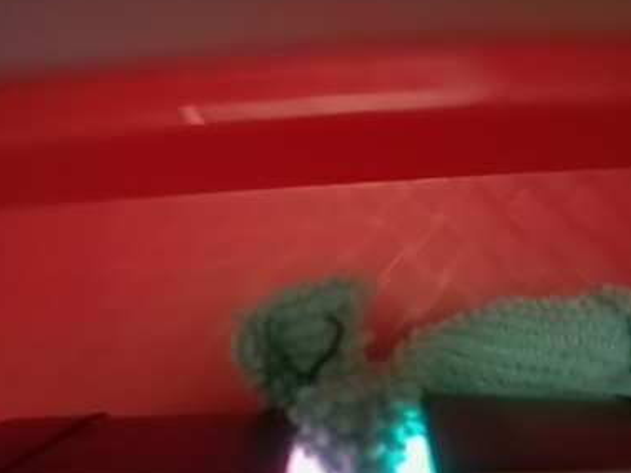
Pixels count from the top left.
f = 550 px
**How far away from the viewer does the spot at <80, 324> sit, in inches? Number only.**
4.2

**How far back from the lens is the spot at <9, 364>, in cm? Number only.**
10.5

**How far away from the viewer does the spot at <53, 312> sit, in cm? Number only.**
10.6

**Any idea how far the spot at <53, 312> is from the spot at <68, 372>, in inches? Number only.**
0.5

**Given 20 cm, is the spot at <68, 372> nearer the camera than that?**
yes

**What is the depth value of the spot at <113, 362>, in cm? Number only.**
10.4

